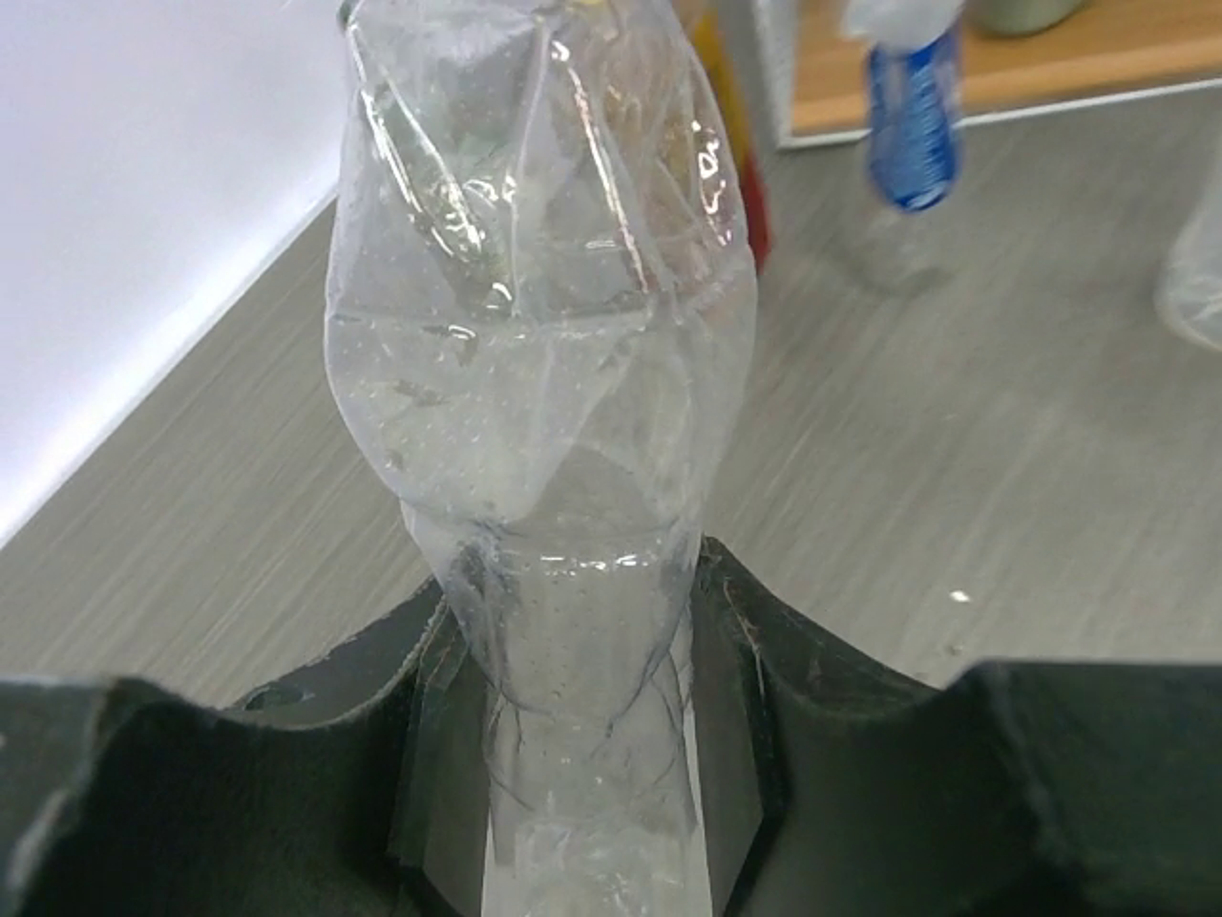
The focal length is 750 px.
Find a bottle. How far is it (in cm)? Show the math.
Pixel: (909, 163)
Endpoints: (863, 147), (961, 147)
Size in pixels = 961 − 863 = 98 px
True size ≈ 3.8 cm
Depth = focal length × true size ÷ size in pixels = 750 × 3.8 ÷ 98 = 29.1 cm
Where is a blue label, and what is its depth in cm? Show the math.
Pixel: (913, 85)
Endpoints: (869, 117), (957, 117)
Size in pixels = 957 − 869 = 88 px
True size ≈ 3.2 cm
Depth = focal length × true size ÷ size in pixels = 750 × 3.2 ÷ 88 = 27.3 cm
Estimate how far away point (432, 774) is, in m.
0.079
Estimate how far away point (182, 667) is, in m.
0.406
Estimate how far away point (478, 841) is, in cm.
10.6
